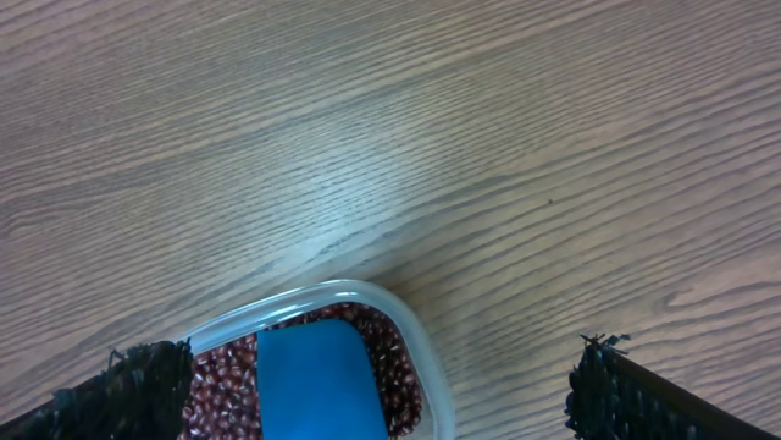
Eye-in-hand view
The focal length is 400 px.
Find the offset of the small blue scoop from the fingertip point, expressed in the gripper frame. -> left: 28 millimetres, then down: 63 millimetres, then forward: 47 millimetres
